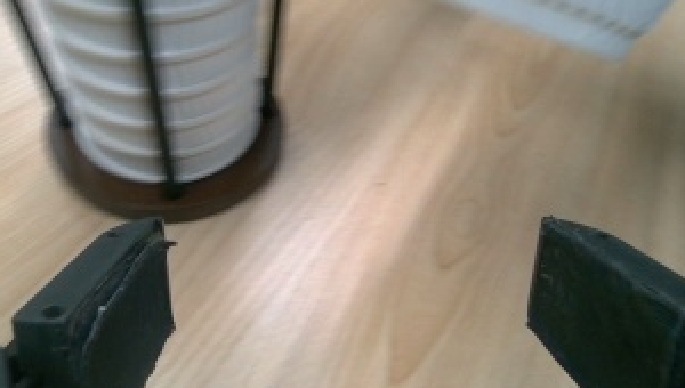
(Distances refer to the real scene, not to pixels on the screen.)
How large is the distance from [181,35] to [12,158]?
0.382 ft

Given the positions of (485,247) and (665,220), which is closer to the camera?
(485,247)

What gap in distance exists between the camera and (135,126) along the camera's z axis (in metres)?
0.17

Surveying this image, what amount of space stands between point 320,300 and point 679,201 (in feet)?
0.64

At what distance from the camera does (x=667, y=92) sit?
12.98 inches

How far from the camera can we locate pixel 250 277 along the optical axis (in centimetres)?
19.3

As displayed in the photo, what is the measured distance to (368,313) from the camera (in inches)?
7.57

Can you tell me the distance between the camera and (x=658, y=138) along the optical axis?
29.7 cm

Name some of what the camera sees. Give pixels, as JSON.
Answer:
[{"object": "wire holder", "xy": [170, 167]}]

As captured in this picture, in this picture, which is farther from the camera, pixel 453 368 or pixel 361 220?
pixel 361 220

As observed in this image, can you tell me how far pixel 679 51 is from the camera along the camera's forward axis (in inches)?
14.35

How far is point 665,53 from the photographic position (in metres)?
0.36

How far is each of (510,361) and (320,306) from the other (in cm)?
7.5

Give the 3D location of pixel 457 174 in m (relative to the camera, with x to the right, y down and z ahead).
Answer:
(0.056, -0.009, 0.251)

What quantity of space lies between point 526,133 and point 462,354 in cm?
14.1

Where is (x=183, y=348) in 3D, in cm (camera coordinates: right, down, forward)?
(-5.7, 5.5, 17.0)

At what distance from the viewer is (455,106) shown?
28.5cm

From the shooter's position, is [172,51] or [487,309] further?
[487,309]
